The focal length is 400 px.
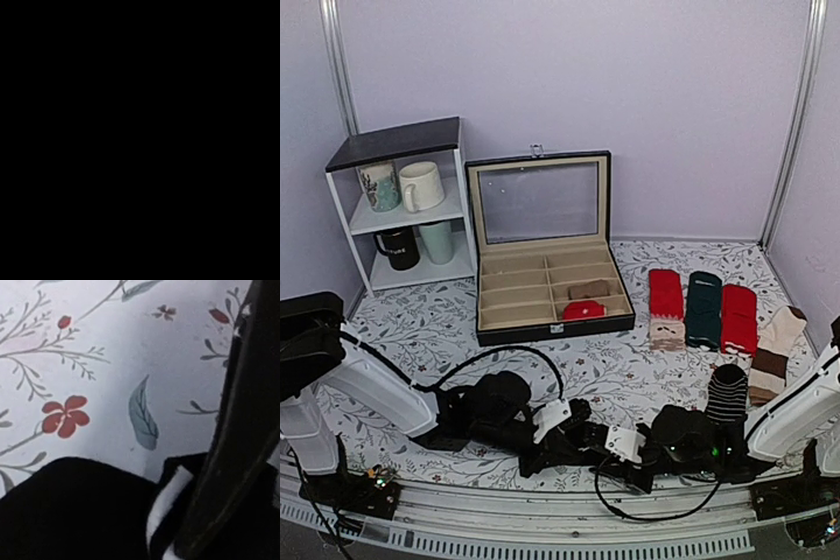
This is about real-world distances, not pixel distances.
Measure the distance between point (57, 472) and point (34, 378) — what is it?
0.139ft

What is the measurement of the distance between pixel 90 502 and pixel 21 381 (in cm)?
5.7

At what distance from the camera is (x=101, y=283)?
0.183 m

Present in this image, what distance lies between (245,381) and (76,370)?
0.088m

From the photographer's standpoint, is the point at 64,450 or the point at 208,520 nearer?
the point at 208,520

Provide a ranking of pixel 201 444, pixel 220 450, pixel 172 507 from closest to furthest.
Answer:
pixel 220 450 → pixel 172 507 → pixel 201 444

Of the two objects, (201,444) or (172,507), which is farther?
(201,444)

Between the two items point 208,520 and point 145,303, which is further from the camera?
point 145,303

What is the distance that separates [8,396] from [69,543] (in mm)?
61

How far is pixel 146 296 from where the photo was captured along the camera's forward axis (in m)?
0.181

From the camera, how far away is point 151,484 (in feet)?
0.410

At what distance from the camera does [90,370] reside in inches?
6.02

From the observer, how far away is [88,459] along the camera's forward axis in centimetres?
13.1

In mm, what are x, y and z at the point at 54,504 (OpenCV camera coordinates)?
(-27, 25, 117)

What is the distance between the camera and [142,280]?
0.617 ft

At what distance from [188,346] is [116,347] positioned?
3.0 cm

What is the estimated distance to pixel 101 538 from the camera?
113 mm

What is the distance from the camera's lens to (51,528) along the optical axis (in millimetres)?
113

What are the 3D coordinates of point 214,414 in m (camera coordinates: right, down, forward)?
(0.028, -0.002, 0.147)

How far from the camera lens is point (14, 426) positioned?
0.446 feet

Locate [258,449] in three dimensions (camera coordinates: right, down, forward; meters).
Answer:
(0.025, 0.006, 0.080)

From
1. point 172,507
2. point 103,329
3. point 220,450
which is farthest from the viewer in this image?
point 103,329

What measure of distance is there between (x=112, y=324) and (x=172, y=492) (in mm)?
82
